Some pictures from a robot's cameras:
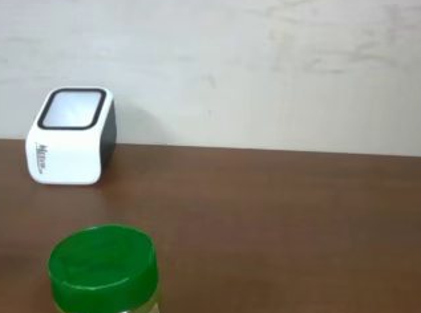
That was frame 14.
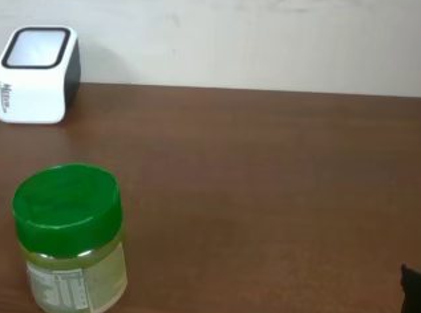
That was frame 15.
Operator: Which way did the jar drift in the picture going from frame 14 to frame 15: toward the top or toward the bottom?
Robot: Toward the top
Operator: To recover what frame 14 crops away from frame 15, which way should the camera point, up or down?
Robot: Down
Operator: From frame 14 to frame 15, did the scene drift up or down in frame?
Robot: Up
